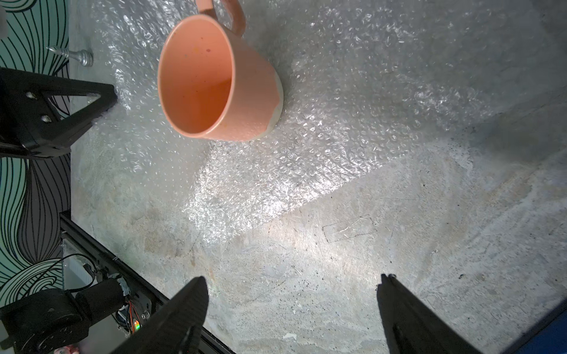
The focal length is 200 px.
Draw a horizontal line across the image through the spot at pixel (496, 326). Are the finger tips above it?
yes
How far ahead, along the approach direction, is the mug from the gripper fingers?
0.154m
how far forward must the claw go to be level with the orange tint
0.151m
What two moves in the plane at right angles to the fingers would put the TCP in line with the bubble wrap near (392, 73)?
0.096m to the right, 0.084m up
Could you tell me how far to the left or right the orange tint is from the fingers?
0.090m to the left
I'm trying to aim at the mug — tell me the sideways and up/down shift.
0.093m to the left, 0.068m up
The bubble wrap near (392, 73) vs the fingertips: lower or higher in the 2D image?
higher
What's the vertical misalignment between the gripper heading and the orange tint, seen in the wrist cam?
0.091m up
